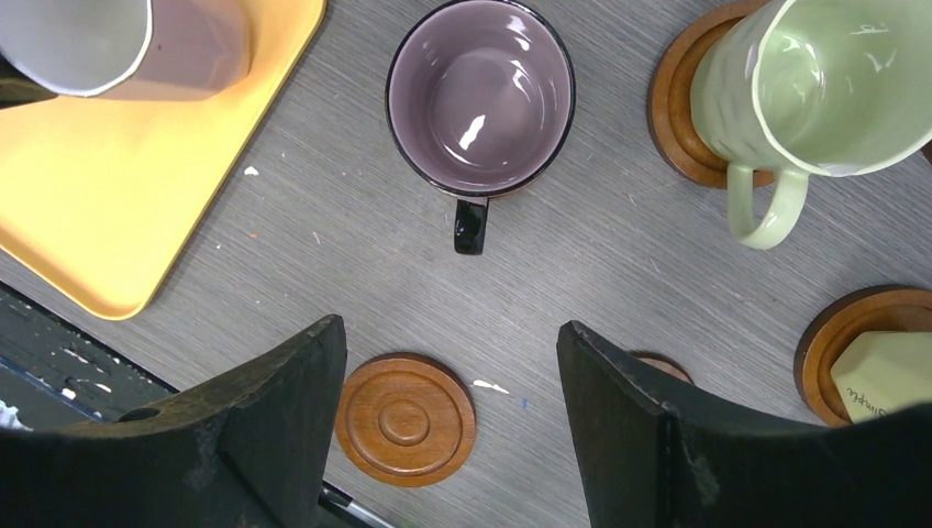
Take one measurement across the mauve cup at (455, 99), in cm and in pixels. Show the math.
Real size ~ 8.7 cm
Opposite edges: (396, 54), (544, 168)
Apparent size = sqrt((544 - 396)**2 + (168 - 54)**2) = 187 px
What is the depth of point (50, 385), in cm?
39.3
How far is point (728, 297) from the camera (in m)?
0.324
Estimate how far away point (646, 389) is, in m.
0.088
